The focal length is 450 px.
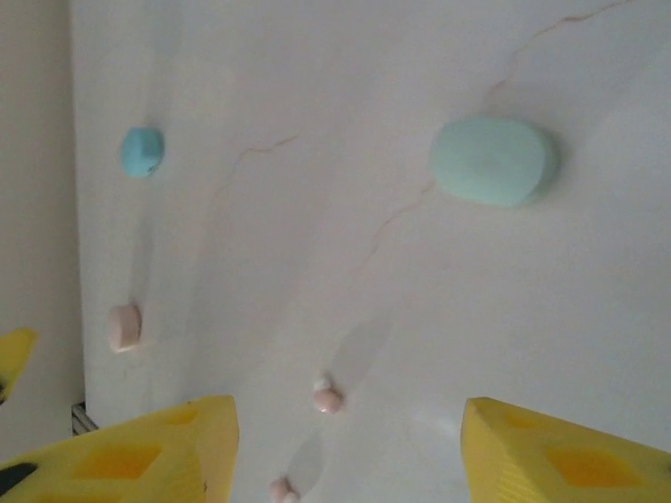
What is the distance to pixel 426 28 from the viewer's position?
0.255 metres

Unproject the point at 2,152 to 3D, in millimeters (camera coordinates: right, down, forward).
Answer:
(-468, -138, 637)

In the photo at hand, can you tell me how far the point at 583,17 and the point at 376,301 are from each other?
0.617 feet

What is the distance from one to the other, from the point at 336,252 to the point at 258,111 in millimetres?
137

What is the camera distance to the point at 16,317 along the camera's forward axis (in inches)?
26.67

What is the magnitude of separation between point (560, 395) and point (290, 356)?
0.205m

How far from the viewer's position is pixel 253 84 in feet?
1.194

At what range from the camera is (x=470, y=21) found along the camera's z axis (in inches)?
9.33

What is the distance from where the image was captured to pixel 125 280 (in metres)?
0.570

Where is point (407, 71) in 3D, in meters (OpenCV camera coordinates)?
(0.042, -0.106, 0.266)

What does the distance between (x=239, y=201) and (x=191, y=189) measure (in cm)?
8.0

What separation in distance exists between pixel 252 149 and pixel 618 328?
287 millimetres

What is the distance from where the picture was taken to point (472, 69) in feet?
0.781

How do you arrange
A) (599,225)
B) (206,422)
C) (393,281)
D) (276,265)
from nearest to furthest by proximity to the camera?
(206,422) → (599,225) → (393,281) → (276,265)

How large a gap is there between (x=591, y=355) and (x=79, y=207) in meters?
0.681

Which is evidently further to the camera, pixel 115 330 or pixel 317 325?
pixel 115 330

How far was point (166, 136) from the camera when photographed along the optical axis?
46.7 centimetres

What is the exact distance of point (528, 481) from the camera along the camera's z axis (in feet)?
0.200

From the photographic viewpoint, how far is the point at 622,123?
7.60 inches

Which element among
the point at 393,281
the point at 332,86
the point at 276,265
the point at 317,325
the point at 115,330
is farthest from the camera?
the point at 115,330

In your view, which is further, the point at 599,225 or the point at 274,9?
the point at 274,9

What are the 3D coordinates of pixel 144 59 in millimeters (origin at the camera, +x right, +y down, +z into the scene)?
(-205, -207, 487)

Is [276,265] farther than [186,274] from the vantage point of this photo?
No
